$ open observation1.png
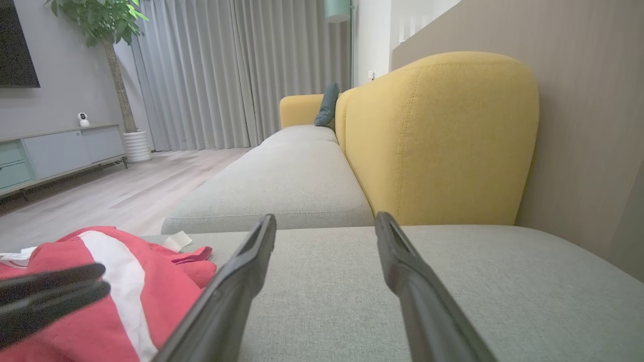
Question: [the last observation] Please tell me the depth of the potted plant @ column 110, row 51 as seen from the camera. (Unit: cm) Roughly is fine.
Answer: 274 cm

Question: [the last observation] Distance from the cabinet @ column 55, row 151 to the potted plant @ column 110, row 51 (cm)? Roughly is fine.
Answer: 155 cm

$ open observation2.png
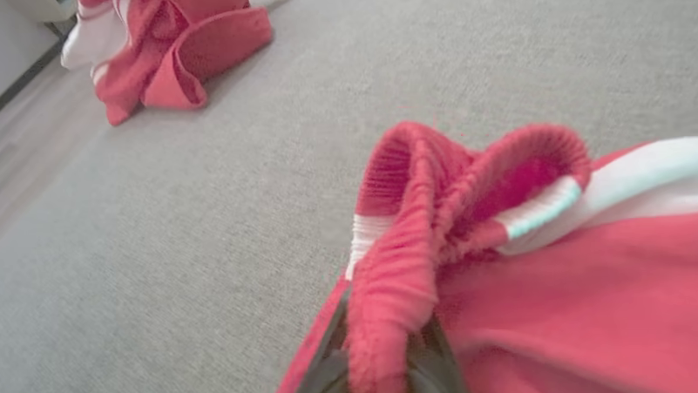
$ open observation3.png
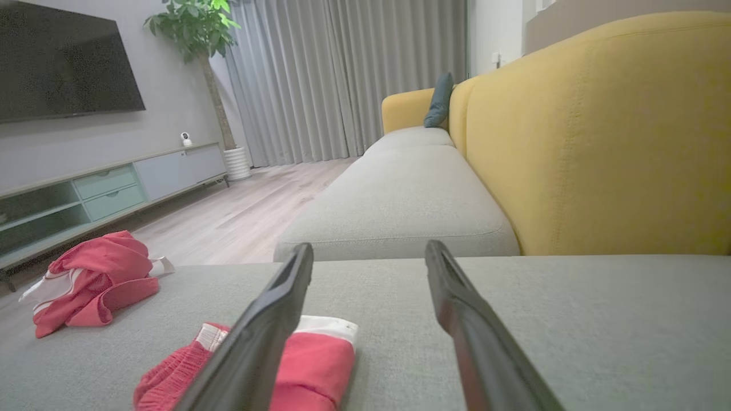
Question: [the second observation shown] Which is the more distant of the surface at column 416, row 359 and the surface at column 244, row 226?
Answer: the surface at column 244, row 226

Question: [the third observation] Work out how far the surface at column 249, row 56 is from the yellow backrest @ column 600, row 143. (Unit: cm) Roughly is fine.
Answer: 423 cm

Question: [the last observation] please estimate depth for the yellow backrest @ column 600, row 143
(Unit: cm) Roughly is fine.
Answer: 41 cm

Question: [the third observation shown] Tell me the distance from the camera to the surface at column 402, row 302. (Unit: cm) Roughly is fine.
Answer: 32 cm

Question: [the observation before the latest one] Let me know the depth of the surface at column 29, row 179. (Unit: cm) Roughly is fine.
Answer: 138 cm

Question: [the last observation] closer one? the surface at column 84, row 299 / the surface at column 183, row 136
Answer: the surface at column 84, row 299

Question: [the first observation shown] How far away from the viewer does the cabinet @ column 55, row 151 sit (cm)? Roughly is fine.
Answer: 195 cm

